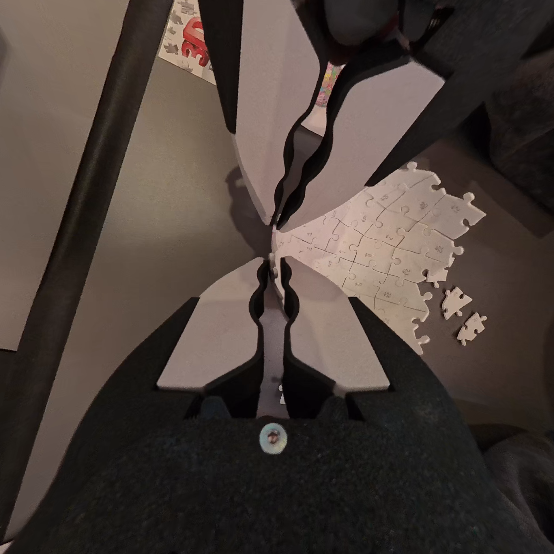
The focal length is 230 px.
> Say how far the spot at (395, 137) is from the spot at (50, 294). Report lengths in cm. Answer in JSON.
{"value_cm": 21.6}
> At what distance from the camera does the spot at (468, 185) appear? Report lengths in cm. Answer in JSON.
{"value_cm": 25.3}
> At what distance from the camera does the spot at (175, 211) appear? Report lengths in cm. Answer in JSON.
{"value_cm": 17.4}
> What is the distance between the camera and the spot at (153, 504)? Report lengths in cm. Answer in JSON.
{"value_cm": 4.1}
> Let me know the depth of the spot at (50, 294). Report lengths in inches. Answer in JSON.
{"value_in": 6.1}
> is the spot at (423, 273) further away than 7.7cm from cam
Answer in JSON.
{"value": true}
